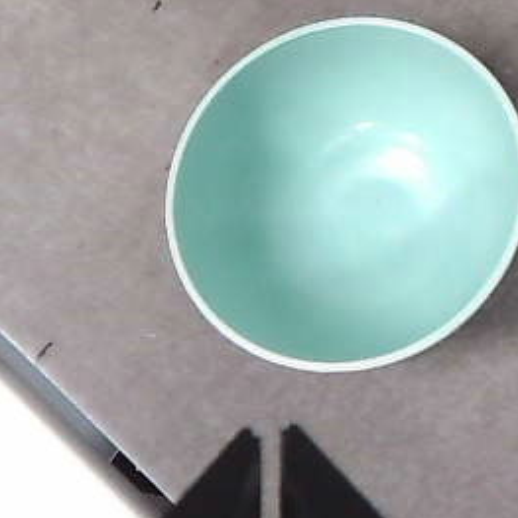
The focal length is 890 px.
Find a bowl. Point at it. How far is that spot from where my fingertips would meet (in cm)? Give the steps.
Where the fingertips would meet: pixel (272, 456), depth ≈ 12.3 cm
Bowl: pixel (349, 182), depth ≈ 34.2 cm
Ahead = object depth − fingertip depth = 34.2 − 12.3 = 21.9 cm
Right of the fingertips ≈ 3.1 cm
Down from the fingertips ≈ -5.3 cm
Distance = √(ahead² + right² + down²) = √(21.9² + 3.1² + (-5.3)²) = 22.7 cm
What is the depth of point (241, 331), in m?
0.298
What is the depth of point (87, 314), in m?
0.366
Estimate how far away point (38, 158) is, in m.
0.393
